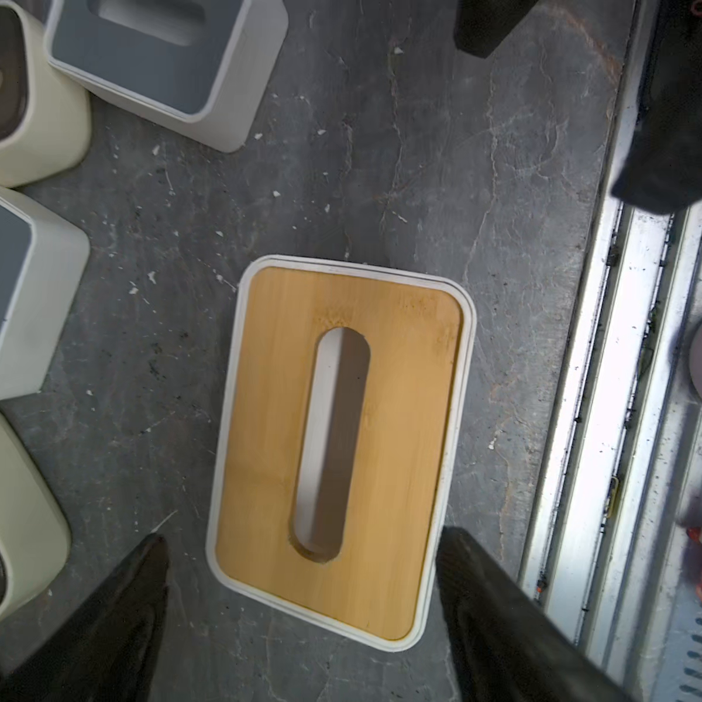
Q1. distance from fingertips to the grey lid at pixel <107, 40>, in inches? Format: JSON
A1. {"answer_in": 15.5}

